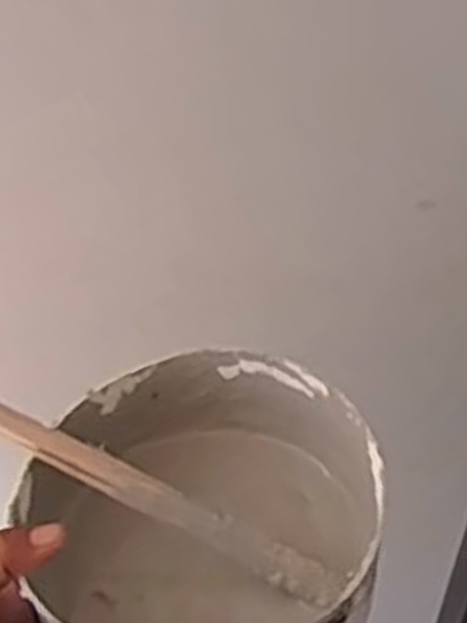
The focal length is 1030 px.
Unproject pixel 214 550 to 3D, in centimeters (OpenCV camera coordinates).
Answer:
(-0.9, 12.0, 52.8)

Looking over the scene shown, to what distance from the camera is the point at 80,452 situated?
531mm

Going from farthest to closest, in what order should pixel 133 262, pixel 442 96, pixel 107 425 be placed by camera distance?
pixel 133 262, pixel 442 96, pixel 107 425

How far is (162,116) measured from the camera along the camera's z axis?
2.097 ft

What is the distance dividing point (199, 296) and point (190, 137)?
13.7 centimetres

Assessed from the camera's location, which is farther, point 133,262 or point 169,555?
point 133,262

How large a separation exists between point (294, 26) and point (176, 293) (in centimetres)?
22.4

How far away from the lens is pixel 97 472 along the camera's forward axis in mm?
531

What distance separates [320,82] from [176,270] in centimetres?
17.5

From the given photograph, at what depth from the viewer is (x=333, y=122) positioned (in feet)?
2.168

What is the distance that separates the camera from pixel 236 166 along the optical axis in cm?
67.9

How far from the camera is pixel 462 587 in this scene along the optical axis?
1.225 m

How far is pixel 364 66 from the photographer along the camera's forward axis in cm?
62.8

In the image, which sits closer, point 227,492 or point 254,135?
point 227,492

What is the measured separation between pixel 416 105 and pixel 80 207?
227 mm

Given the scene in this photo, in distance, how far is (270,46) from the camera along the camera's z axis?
2.003 ft

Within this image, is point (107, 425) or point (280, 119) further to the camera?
point (280, 119)

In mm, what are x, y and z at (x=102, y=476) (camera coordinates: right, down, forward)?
(-66, 83, 531)

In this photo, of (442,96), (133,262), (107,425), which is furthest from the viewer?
(133,262)

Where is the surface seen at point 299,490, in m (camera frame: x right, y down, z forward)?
(0.037, 0.101, 0.587)

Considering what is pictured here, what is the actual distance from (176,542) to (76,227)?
0.728 ft

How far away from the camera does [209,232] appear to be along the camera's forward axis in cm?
71.4

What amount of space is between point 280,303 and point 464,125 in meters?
0.193
